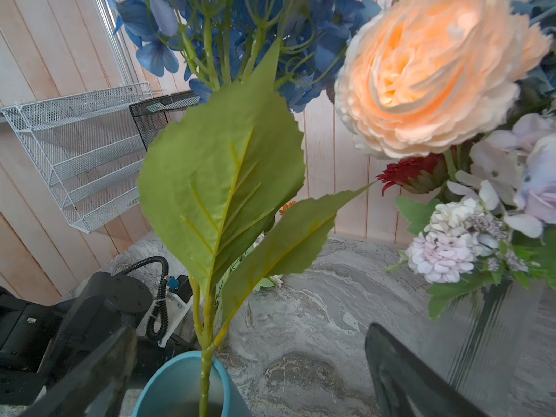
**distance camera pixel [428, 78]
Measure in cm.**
The z-distance from the camera to pixel [428, 78] is 10.6cm.

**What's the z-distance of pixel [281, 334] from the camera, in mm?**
In this image, the depth of pixel [281, 334] is roughly 419mm.

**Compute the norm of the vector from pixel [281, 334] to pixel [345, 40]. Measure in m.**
The straight-line distance between pixel [281, 334] and pixel [345, 40] is 0.411m.

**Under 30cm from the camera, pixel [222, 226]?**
yep

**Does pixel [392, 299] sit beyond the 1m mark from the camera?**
nope

